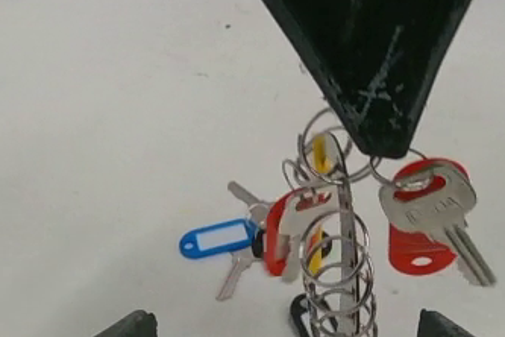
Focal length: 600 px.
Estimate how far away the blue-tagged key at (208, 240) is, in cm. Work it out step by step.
Actual size ≈ 4.7 cm
Opposite edges: (179, 247), (254, 231)
Size in the image = √((254 - 179)² + (247 - 231)²) = 77 px
Distance = focal length × actual size / size in the image = 600 × 4.7 / 77 = 36.6 cm
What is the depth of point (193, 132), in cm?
43.1
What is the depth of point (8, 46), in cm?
51.1
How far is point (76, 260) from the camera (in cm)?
35.9
